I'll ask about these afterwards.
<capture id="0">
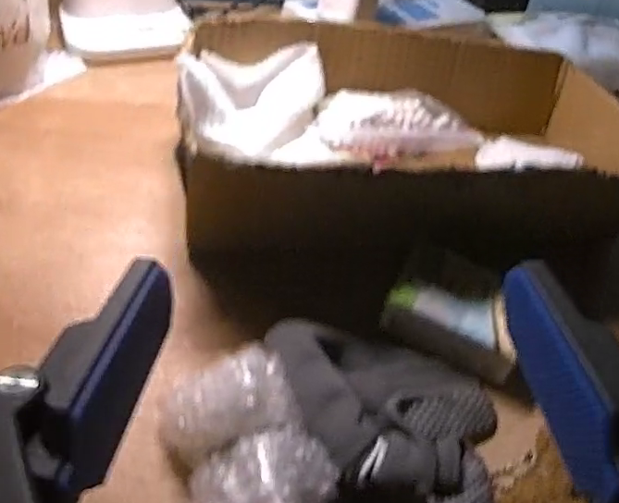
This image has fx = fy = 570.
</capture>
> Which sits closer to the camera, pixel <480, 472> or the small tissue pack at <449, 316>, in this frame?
pixel <480, 472>
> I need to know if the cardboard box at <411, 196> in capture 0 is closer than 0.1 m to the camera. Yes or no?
No.
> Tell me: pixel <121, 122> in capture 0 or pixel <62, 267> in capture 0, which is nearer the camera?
pixel <62, 267> in capture 0
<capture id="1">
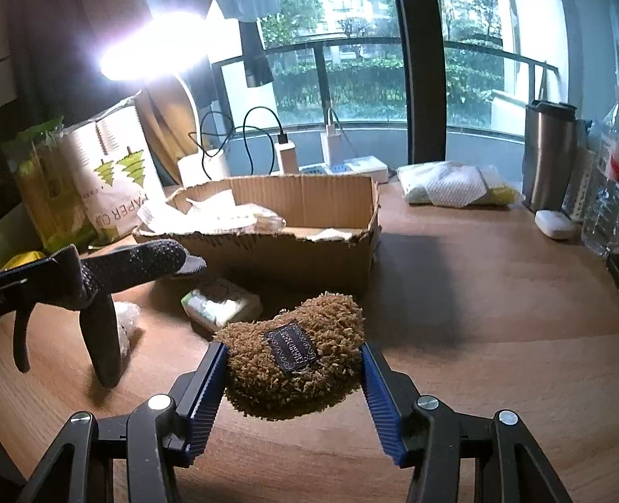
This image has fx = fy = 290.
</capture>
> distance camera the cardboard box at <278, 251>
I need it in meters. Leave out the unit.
0.241
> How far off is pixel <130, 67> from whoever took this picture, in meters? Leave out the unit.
0.287
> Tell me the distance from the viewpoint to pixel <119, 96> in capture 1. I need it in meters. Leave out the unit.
0.406
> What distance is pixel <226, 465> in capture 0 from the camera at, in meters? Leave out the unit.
0.175
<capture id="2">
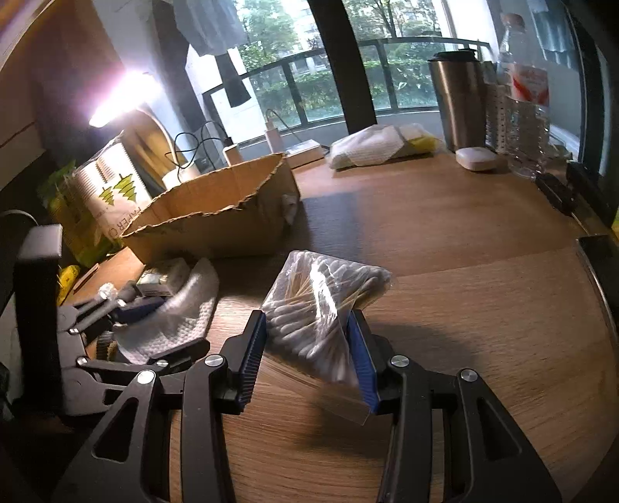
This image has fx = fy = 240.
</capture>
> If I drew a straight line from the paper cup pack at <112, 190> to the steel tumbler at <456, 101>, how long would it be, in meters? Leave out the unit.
0.648
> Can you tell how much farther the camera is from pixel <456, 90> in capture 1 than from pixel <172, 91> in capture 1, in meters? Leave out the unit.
1.147
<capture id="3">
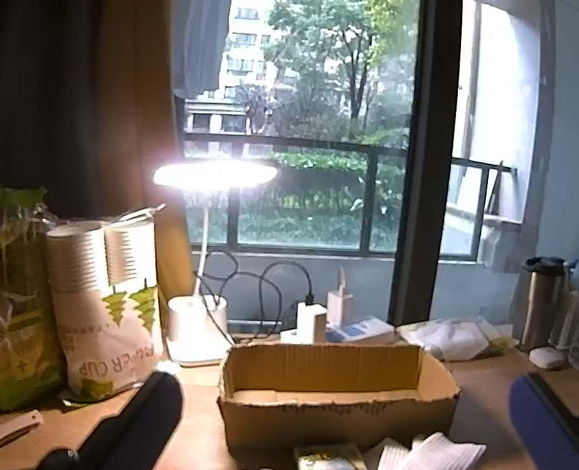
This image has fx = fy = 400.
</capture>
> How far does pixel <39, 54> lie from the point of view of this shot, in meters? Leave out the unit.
0.451
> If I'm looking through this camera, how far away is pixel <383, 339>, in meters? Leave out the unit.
0.639
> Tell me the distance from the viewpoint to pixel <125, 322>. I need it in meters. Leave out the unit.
0.442
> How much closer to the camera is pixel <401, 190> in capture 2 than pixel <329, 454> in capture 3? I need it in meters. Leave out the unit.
0.070
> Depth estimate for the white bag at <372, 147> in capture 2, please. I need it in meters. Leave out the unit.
0.334
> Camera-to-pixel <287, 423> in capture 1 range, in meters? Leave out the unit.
0.168
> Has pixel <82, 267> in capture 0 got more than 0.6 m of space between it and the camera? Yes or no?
No.
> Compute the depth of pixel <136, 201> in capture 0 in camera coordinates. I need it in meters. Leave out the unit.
0.287
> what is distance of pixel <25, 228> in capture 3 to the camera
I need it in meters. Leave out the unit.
0.374
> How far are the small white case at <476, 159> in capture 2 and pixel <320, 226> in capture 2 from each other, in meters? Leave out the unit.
0.231
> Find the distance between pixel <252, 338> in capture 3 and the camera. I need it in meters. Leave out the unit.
0.639
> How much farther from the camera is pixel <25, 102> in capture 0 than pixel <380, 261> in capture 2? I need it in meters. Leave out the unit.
0.124
